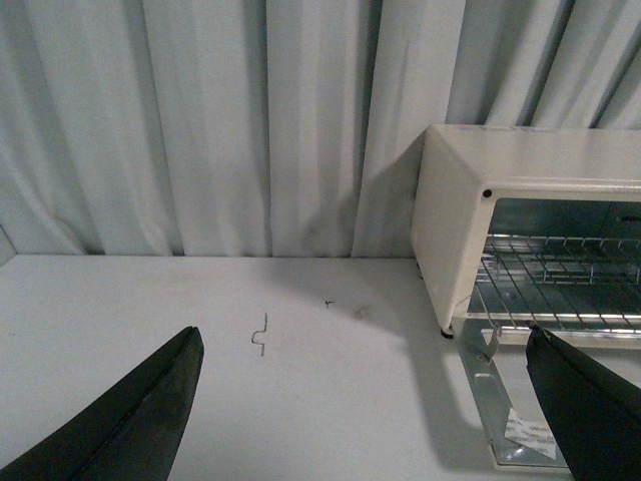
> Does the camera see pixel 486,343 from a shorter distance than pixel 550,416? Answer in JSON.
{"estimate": false}
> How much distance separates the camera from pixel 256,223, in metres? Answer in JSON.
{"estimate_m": 0.560}
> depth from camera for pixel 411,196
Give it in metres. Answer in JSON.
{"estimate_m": 0.534}
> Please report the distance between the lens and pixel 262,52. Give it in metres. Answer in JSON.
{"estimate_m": 0.441}
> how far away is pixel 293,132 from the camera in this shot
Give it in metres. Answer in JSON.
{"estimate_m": 0.480}
